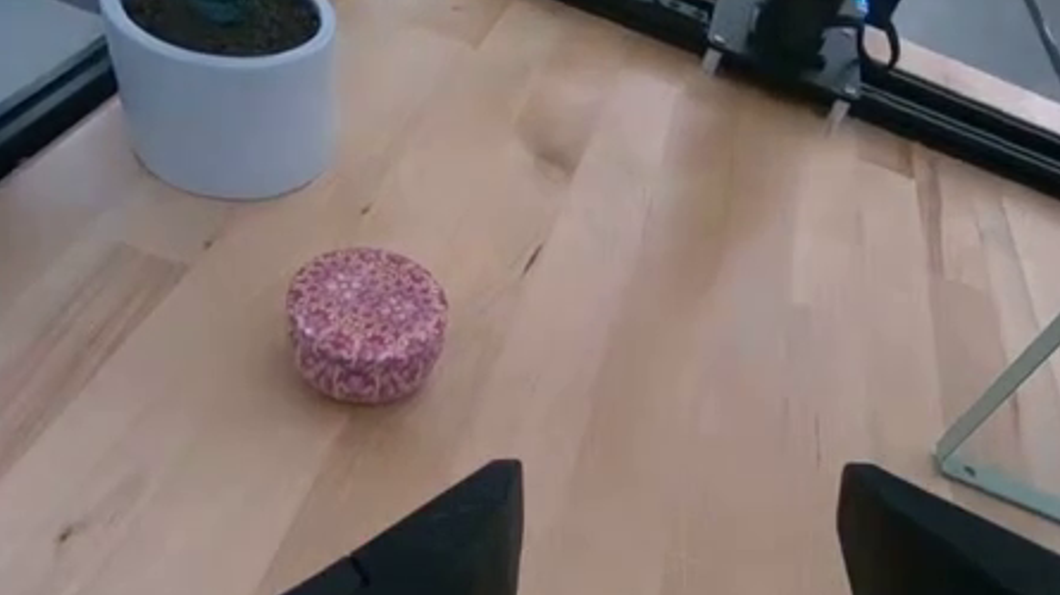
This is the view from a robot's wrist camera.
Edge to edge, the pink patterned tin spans 5.7cm.
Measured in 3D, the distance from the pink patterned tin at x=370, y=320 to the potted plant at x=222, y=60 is 12.9cm.
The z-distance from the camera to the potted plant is 31.8cm.
